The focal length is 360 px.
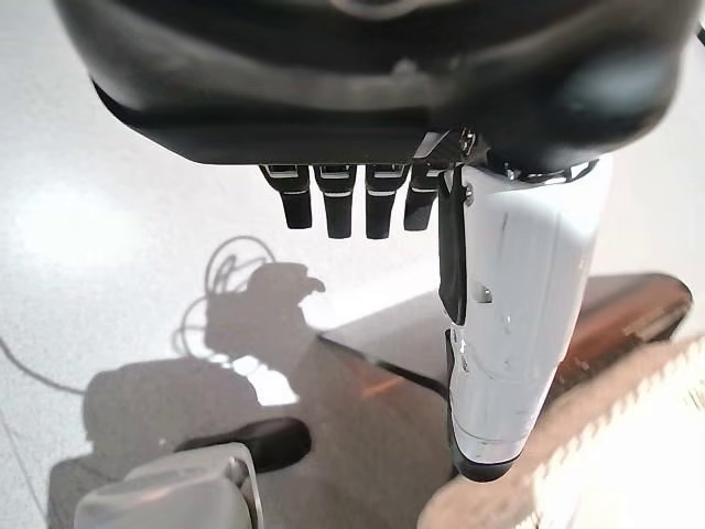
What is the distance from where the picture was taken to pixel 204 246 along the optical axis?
0.569m

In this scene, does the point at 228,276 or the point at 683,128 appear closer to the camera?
the point at 228,276

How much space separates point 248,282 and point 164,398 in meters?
0.197

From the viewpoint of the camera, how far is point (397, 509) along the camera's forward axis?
540 millimetres

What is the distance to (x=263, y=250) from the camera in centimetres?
59.1

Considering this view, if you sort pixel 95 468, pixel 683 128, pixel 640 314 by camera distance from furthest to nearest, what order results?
1. pixel 683 128
2. pixel 95 468
3. pixel 640 314

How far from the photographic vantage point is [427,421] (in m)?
0.588

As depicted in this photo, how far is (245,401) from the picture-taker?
526 millimetres

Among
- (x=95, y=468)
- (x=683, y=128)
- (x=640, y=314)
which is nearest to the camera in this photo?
(x=640, y=314)

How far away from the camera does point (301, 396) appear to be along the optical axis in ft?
1.798

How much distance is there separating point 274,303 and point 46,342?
0.304 metres

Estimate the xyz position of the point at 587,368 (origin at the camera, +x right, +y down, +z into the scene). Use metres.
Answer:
(0.182, 0.088, 0.287)

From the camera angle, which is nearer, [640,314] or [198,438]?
[640,314]

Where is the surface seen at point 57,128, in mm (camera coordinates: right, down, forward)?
(-474, -205, 555)

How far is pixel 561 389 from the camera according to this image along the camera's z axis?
275 millimetres

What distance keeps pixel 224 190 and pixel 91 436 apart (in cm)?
39.4

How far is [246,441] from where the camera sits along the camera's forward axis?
19.29 inches

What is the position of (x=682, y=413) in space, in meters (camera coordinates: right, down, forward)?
(0.202, 0.097, 0.223)

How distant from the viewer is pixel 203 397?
1.684 ft

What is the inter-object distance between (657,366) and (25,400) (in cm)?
68.5

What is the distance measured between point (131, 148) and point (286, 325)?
0.380 meters

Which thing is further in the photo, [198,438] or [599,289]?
[198,438]

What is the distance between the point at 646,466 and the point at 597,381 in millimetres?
71
